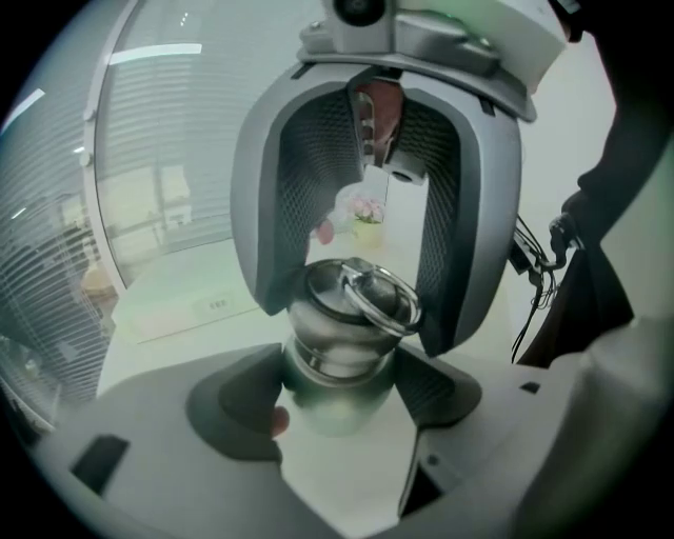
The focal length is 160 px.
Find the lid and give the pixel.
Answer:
(337,287)

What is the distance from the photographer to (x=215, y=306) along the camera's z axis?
18.6cm

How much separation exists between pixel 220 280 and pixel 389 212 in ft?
2.632

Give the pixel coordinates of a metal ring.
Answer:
[381, 300]

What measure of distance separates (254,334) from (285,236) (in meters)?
0.172

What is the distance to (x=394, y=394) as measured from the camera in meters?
0.132

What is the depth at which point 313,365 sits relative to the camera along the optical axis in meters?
0.050

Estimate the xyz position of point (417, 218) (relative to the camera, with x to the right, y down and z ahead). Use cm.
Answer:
(36.5, -23.0, 67.5)

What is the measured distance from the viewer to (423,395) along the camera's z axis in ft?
0.143

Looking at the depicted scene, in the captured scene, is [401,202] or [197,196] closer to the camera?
[197,196]

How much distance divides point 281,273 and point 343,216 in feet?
1.454

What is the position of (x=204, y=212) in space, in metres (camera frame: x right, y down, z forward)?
(-0.344, -0.144, 0.324)

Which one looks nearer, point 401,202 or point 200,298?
point 200,298

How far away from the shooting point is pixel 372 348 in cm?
5.2

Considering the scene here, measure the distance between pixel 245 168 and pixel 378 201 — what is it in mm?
459

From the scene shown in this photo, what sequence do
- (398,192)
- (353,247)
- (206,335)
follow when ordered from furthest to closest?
(398,192)
(353,247)
(206,335)

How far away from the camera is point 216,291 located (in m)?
0.182

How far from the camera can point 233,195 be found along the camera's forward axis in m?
0.066

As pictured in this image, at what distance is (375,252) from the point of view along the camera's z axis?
19.24 inches

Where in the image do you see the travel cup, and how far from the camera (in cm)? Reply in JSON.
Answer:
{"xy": [329, 405], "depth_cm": 5.0}
